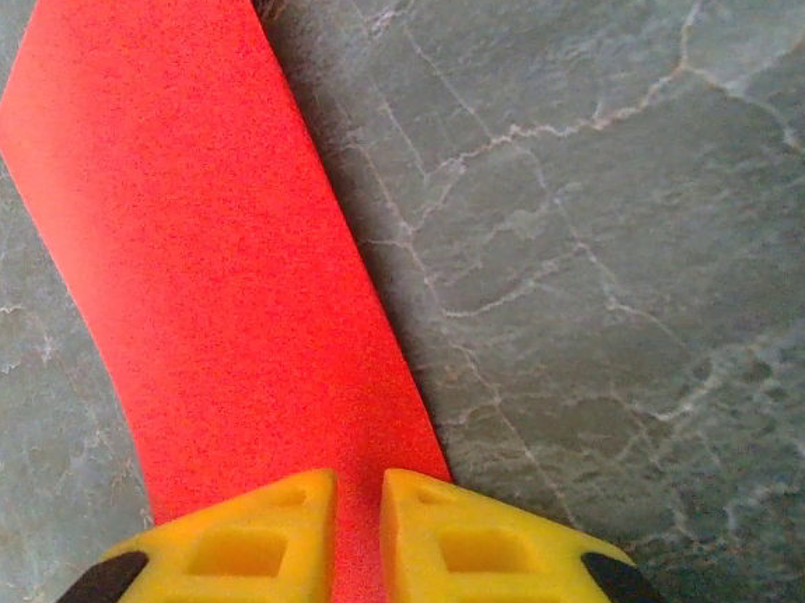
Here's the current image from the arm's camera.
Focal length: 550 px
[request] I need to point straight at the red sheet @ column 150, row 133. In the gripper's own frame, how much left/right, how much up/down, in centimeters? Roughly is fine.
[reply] The gripper should go 4 cm left and 5 cm up.
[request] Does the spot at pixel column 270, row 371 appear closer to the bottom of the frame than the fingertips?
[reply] No.
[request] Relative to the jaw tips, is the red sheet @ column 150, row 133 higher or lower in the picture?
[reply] In the picture, the red sheet @ column 150, row 133 appears higher than the jaw tips.
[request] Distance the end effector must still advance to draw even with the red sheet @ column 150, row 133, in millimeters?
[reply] About 44 mm, forward only.
